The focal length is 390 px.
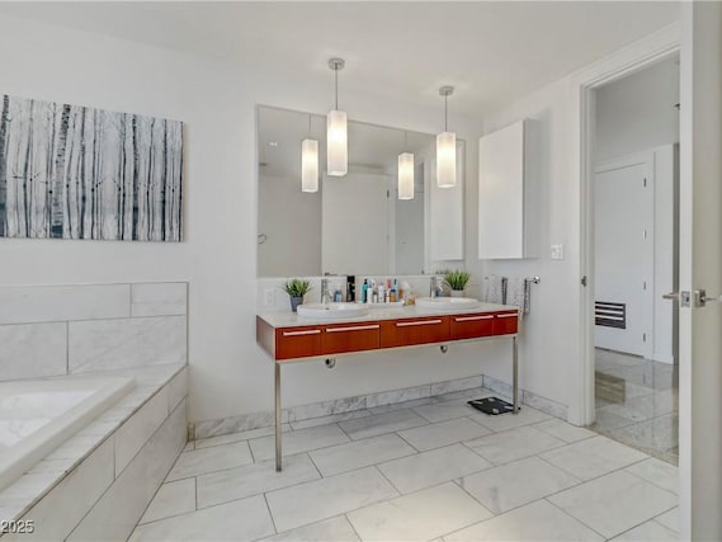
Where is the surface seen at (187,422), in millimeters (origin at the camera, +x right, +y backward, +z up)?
(-1040, -2336, -905)

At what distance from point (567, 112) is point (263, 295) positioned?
93.2 inches

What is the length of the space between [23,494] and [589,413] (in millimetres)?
2845

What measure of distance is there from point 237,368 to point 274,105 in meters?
1.72

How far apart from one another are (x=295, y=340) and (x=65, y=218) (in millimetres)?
1374

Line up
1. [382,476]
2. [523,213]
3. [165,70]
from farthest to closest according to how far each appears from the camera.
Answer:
[523,213] > [165,70] > [382,476]

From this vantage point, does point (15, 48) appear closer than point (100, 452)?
No

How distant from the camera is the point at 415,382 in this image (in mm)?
3004

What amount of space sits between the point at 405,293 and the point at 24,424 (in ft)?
7.23

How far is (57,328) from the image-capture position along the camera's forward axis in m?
2.07

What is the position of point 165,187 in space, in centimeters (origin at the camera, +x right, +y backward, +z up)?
(-113, -227, 49)

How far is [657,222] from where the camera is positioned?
3.99 m

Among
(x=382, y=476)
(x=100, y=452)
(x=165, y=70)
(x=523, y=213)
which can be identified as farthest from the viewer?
(x=523, y=213)

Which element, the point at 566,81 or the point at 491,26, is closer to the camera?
the point at 491,26

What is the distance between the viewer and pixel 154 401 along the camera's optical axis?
6.00 feet

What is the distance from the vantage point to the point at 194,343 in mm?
2361

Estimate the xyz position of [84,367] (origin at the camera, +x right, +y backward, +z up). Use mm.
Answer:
(-1486, -2108, -519)

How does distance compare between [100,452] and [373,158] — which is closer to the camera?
[100,452]

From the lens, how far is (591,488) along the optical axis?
5.94 feet

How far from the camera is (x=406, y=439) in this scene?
2.35 meters

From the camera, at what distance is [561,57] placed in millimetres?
2343

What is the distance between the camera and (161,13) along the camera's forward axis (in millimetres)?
1960

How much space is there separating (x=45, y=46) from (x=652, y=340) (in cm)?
554
